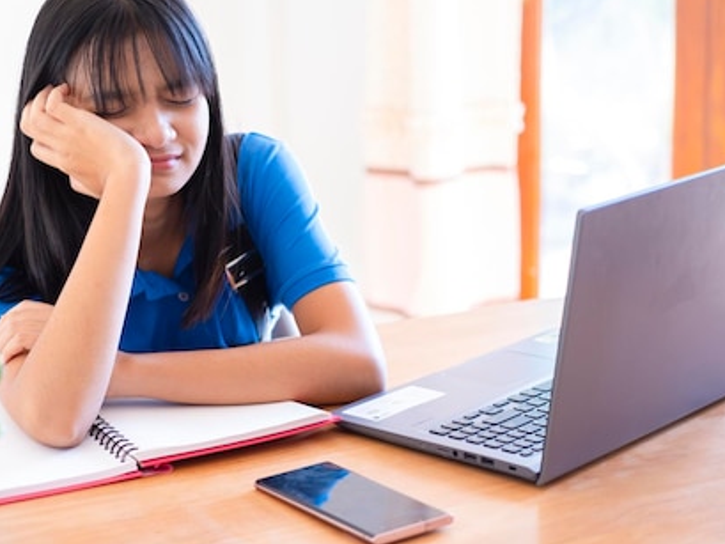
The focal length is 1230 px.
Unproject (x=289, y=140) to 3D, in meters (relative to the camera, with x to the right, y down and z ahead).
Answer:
(-0.19, -0.34, 3.16)

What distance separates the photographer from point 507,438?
3.78 feet

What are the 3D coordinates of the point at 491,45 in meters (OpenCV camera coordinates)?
(0.29, -0.50, 2.73)

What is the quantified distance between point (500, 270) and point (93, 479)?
1.87m

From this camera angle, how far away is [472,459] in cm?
112

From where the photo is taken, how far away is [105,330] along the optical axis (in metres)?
1.23

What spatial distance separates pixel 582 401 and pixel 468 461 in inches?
5.1

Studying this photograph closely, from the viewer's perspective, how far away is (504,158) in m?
2.77

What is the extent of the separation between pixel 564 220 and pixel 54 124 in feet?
5.93

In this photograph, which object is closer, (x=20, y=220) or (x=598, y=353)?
(x=598, y=353)

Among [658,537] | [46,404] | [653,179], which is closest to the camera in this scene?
[658,537]

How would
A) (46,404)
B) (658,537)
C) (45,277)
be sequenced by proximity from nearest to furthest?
1. (658,537)
2. (46,404)
3. (45,277)

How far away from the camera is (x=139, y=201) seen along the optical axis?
1304mm

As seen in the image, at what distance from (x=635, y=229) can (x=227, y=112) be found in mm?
2211

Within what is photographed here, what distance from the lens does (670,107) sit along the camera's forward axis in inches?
103

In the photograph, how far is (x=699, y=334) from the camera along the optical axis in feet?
3.90

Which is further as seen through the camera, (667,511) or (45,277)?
(45,277)

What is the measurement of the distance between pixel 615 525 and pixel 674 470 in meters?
0.14

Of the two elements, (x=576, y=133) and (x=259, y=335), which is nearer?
(x=259, y=335)

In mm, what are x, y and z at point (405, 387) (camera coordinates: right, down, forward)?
(46, 125, 1332)

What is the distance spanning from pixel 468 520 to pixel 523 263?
2030mm

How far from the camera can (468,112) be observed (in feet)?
9.07

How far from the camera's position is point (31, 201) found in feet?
4.92
